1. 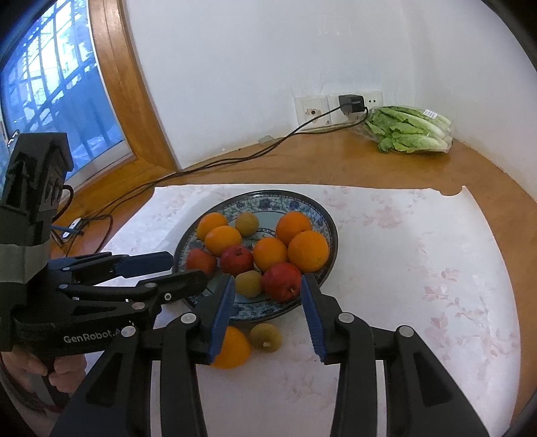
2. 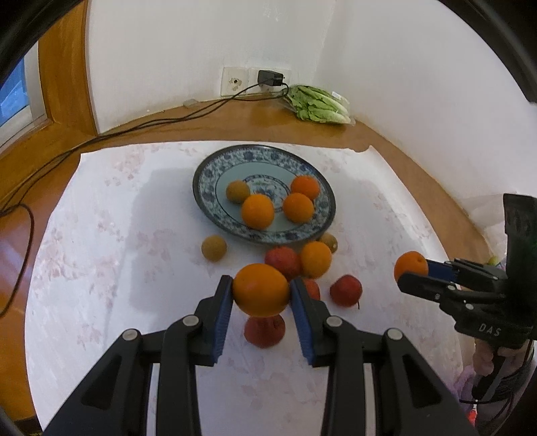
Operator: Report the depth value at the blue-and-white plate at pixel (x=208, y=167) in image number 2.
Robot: 248mm
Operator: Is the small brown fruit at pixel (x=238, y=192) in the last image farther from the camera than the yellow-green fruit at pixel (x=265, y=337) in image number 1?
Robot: yes
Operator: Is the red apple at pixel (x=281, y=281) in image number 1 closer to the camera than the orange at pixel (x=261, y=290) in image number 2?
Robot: no
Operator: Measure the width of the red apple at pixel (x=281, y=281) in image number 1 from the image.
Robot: 32mm
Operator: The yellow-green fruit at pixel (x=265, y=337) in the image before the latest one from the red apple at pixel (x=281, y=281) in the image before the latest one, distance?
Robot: 44mm
